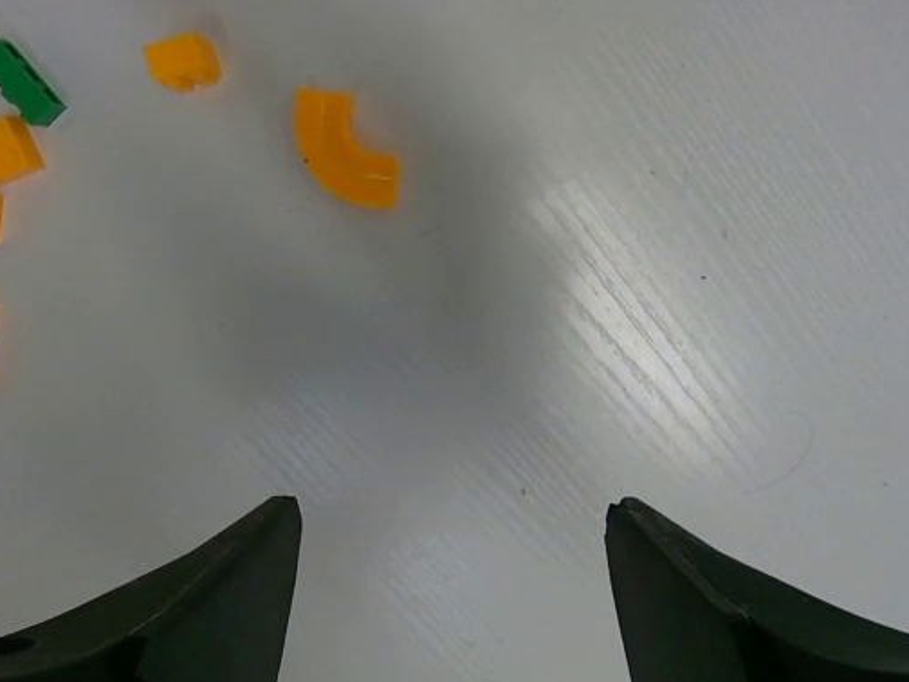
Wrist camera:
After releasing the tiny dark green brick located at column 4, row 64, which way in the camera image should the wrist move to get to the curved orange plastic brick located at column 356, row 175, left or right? right
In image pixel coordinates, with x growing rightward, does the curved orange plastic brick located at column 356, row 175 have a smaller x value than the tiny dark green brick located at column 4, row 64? no
